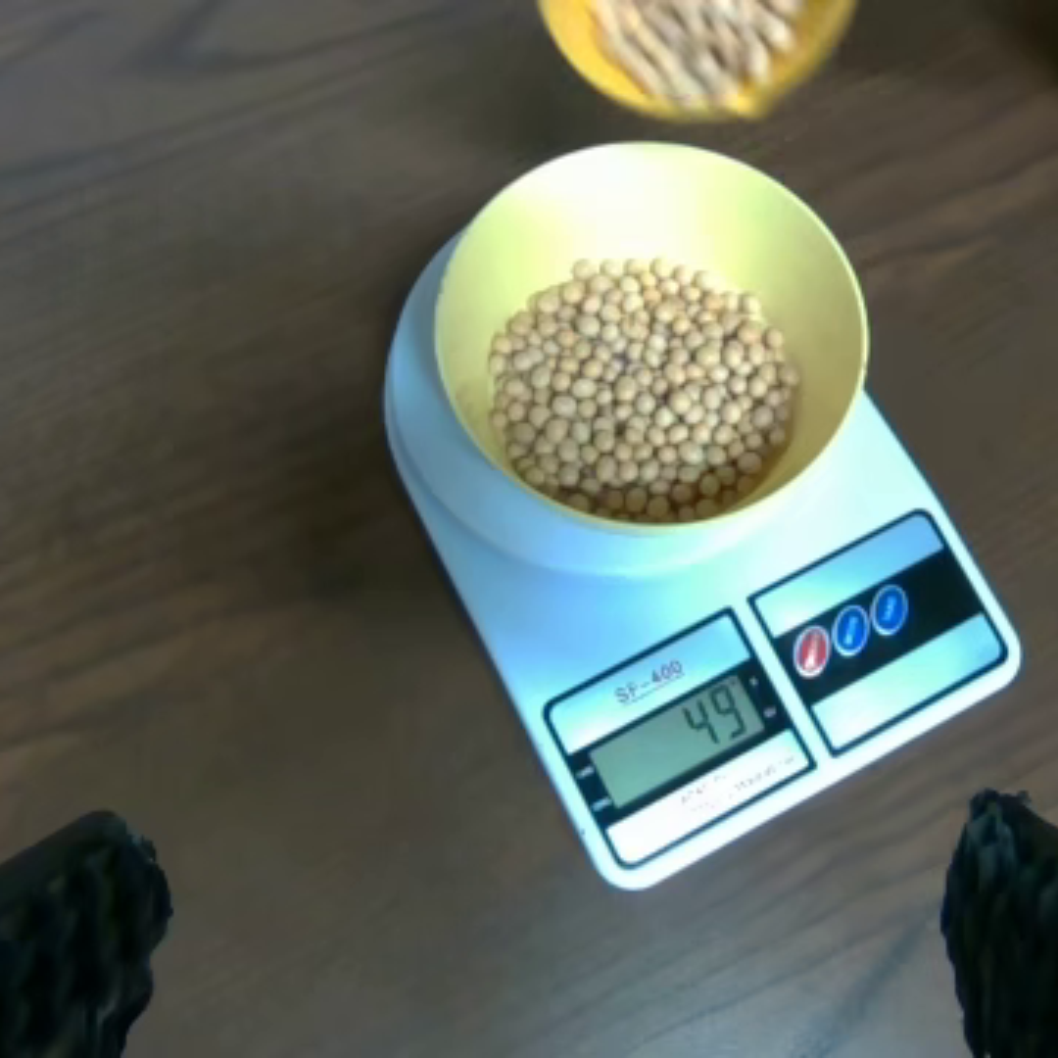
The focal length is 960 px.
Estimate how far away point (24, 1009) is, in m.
0.077
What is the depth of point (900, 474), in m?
0.313
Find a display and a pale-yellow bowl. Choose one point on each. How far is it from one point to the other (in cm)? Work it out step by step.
Display: pixel (709, 721), depth ≈ 29.2 cm
Pale-yellow bowl: pixel (630, 201), depth ≈ 29.3 cm
Difference across the image ≈ 16.1 cm
Depth difference = 29.3 - 29.2 = 0.1 cm
Distance = sqrt(difference across the image^2 + depth difference^2) = sqrt(16.1^2 + 0.1^2) = 16.1 cm
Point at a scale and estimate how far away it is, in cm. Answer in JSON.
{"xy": [721, 662], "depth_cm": 29.6}
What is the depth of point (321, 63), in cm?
39.6
